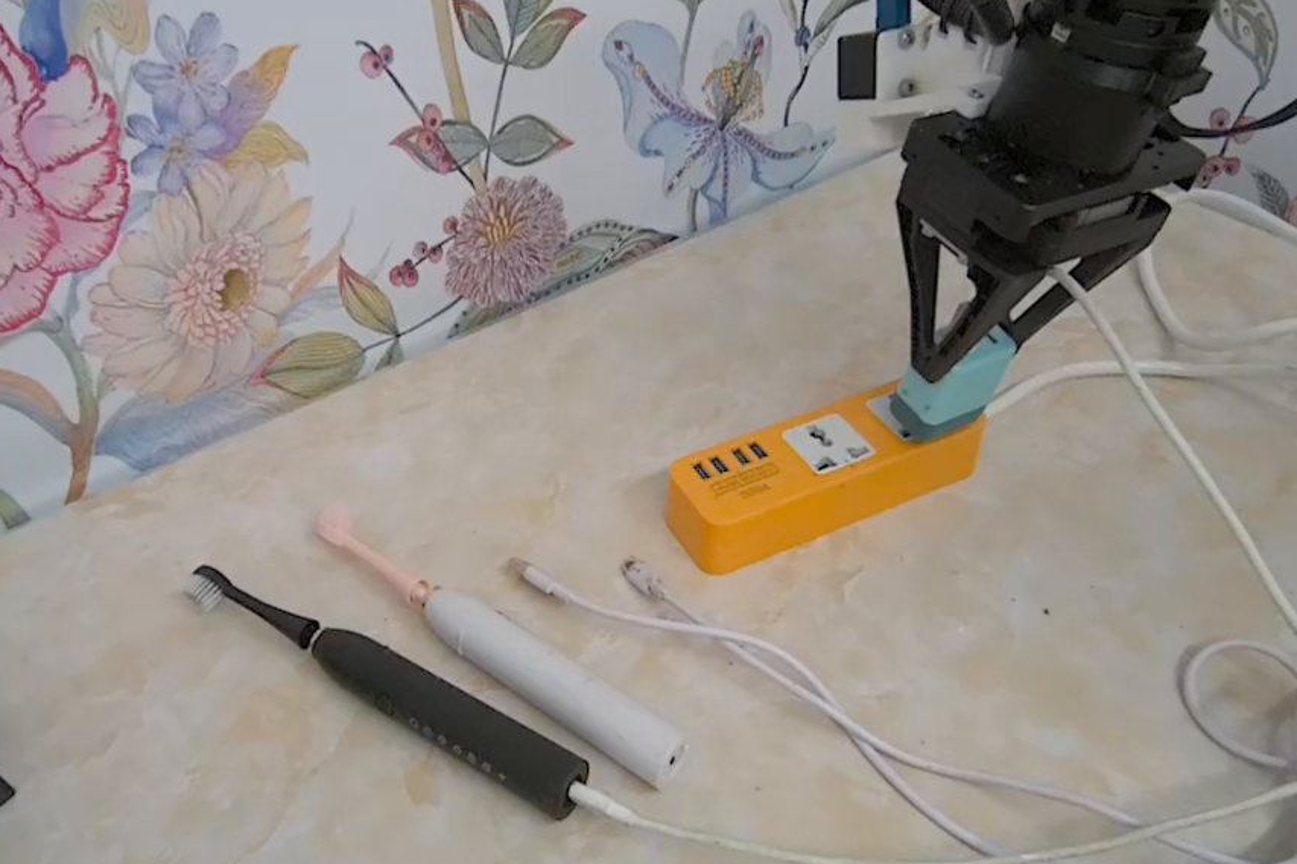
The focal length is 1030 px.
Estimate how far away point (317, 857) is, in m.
0.399
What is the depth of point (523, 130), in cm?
62.0
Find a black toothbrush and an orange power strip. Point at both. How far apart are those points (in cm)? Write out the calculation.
Black toothbrush: pixel (365, 663), depth ~ 43.5 cm
Orange power strip: pixel (802, 481), depth ~ 48.1 cm
Gap in the image plane ~ 21.2 cm
Depth gap = 48.1 - 43.5 = 4.6 cm
Distance = sqrt(gap in the image plane**2 + depth gap**2) = sqrt(21.2**2 + 4.6**2) = 21.7 cm
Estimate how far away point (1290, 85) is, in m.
0.688
